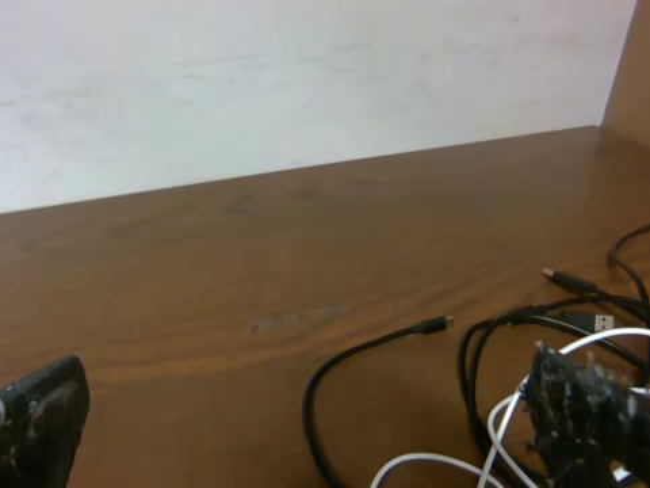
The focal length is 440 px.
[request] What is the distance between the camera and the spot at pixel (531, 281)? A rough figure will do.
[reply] 0.39 m
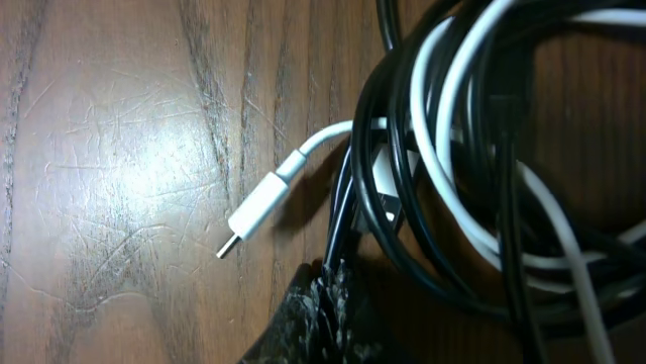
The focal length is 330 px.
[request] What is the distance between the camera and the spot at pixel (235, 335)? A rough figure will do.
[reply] 0.10 m
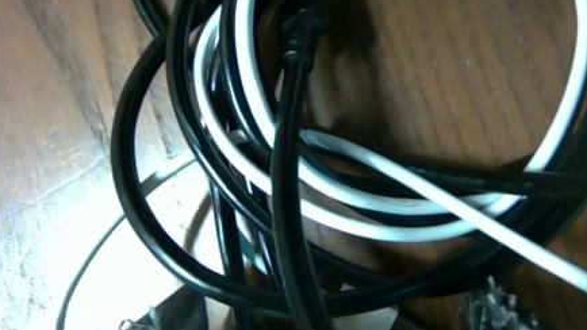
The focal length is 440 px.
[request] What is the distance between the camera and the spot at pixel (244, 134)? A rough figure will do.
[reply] 0.10 m
